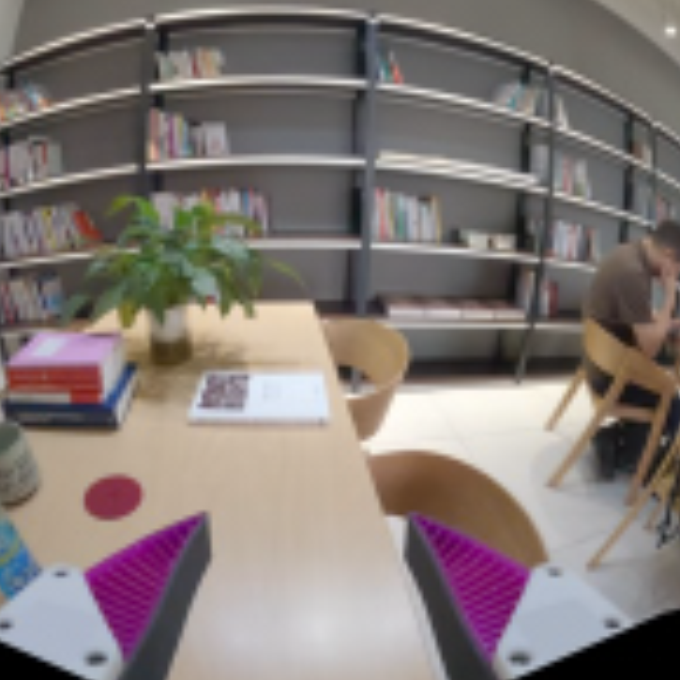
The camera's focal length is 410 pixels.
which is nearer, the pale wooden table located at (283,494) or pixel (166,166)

The pale wooden table located at (283,494).

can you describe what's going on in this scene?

a gripper with purple ribbed fingers is held over a light wood table that has a leafy plant, some books and a few small items on it. behind it, tall shelves partly filled with books run along a grey wall. a person in a dark top sits on a wooden chair off to the right.

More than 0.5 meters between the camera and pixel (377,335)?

Yes.

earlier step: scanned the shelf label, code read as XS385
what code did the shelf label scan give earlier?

the shelf label code was XS385.

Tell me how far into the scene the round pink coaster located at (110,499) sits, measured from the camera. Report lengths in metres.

0.46 meters.

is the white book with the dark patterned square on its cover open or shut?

shut, lying flat

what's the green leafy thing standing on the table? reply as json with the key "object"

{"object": "potted plant"}

